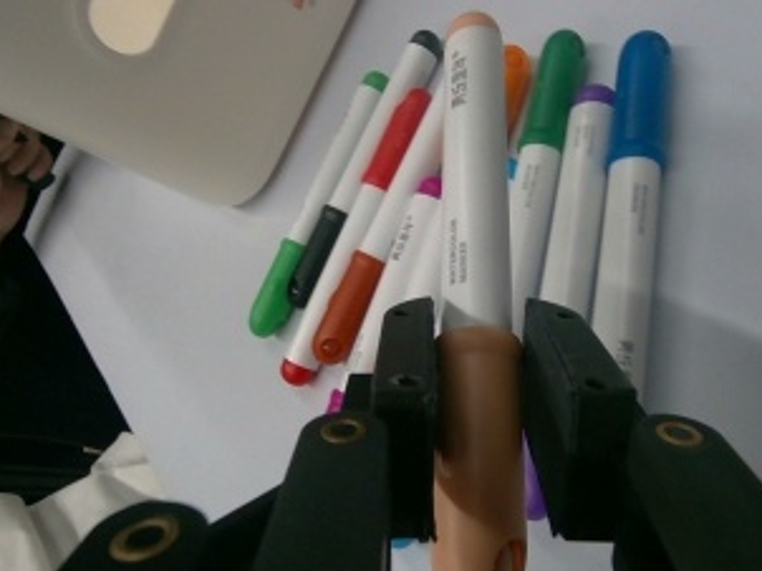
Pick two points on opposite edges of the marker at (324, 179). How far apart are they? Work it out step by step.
Real size: about 13.7 cm
Edges: (261, 334), (369, 72)
Size in the image = sqrt((369 - 261)^2 + (334 - 72)^2) = 283 px
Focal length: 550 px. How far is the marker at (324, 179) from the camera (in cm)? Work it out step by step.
Distance = focal length * real size / size in the image = 550 * 13.7 / 283 = 26.6 cm
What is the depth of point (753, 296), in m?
0.15
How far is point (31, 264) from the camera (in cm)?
56.4
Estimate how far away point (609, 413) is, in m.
0.07
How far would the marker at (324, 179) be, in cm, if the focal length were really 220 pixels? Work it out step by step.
Distance = focal length * real size / size in the image = 220 * 13.7 / 283 = 10.7 cm
